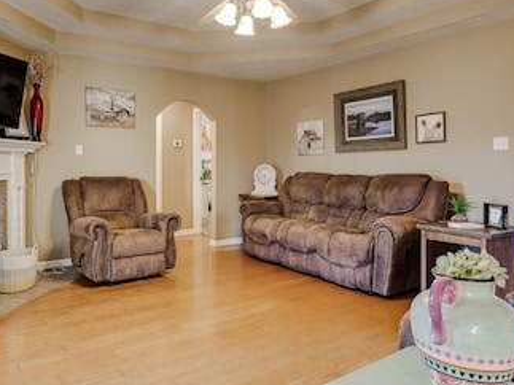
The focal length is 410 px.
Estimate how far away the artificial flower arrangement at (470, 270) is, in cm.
96.0
